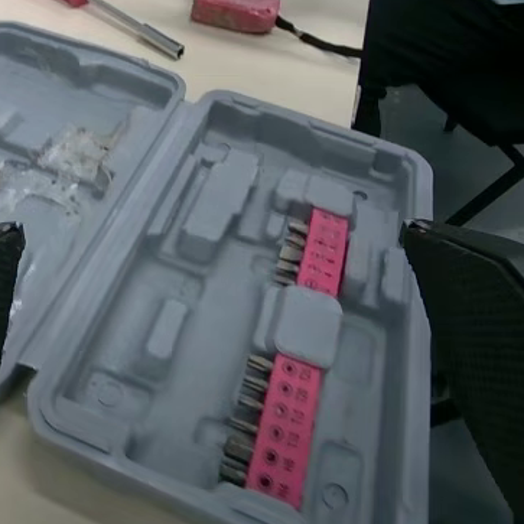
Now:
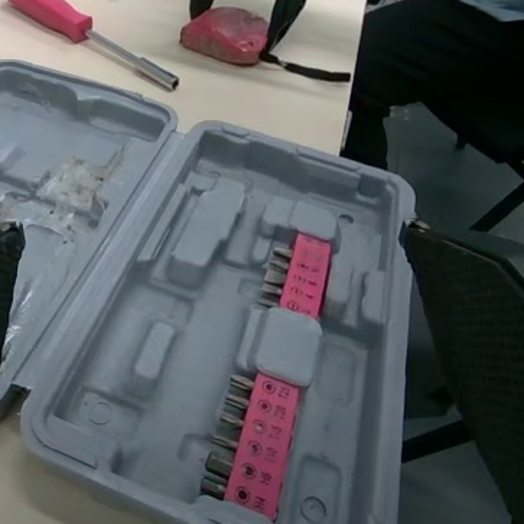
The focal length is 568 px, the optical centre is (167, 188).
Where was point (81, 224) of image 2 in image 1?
[85, 195]
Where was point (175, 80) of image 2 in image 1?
[180, 48]
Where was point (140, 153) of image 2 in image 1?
[147, 123]
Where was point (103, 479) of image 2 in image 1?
[117, 466]
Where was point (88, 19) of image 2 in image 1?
out of view
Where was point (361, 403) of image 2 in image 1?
[383, 386]
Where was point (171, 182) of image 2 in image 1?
[180, 153]
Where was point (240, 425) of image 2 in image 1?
[259, 408]
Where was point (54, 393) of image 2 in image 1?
[62, 373]
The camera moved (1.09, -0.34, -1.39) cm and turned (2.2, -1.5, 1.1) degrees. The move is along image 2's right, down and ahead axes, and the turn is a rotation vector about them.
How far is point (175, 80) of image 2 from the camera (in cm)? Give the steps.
In image 1: (180, 48)
Lens distortion: small
With the camera's turn undone = (180, 48) rotated by (-2.2, 1.5, -1.1) degrees = (192, 70)
Parallax in x = 192 − 175 = 17 px
Pixels from centre = 192 − 167 = 25 px
Depth = (focal length × move right − pixels from centre × move ahead) / parallax = (568 × 1.09 − 25 × (-1.39)) / 17 = (619.12 − (-34.75)) / 17 = 653.87 / 17 = 38.5 cm
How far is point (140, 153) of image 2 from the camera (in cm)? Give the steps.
In image 1: (147, 123)
Lens distortion: small
With the camera's turn undone = (147, 123) rotated by (-2.2, 1.5, -1.1) degrees = (161, 145)
Parallax in x = 161 − 140 = 21 px
Pixels from centre = 161 − 167 = -6 px
Depth = (focal length × move right − pixels from centre × move ahead) / parallax = (568 × 1.09 − (-6) × (-1.39)) / 21 = (619.12 − 8.34) / 21 = 610.78 / 21 = 29.1 cm
